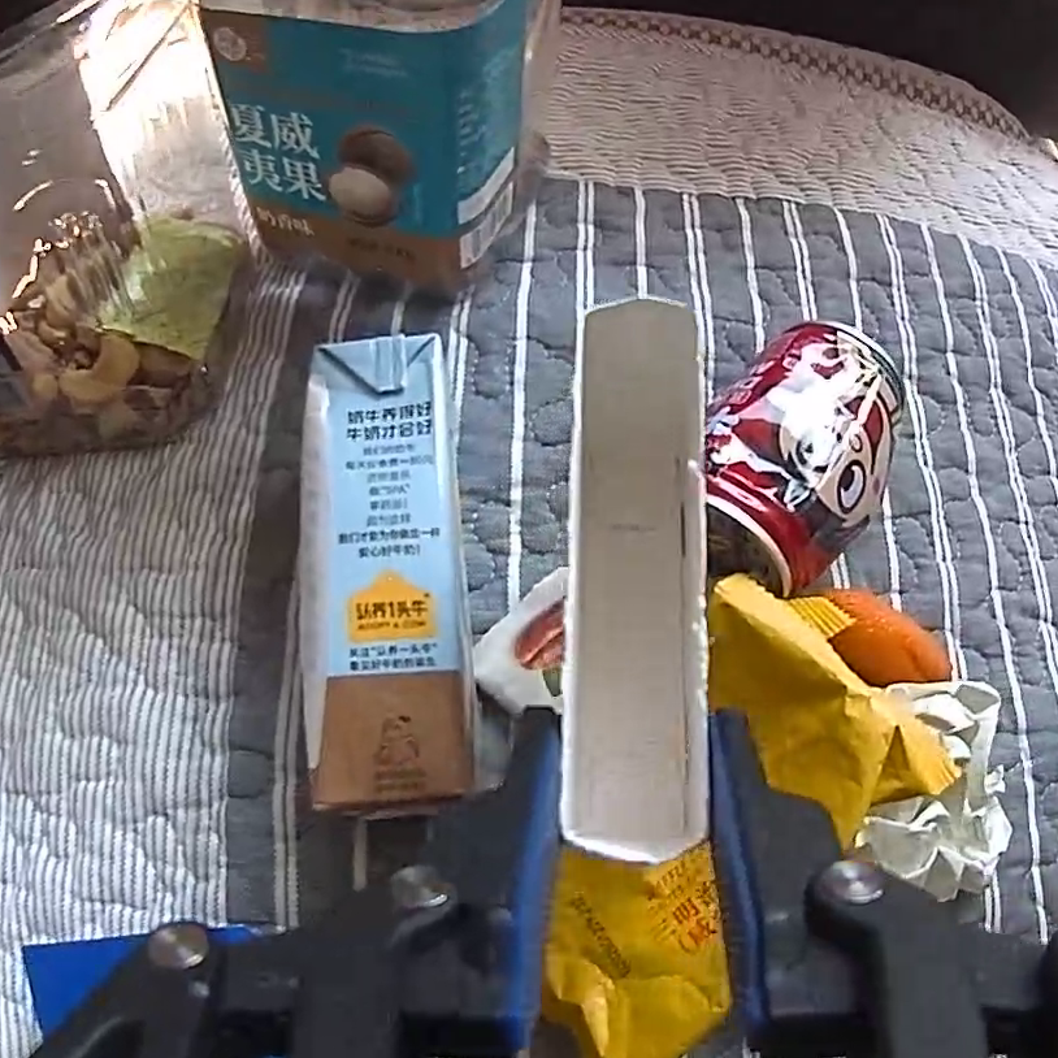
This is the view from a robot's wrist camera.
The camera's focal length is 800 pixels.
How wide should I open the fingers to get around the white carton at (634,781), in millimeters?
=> 20 mm
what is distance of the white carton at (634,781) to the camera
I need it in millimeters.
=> 107 mm
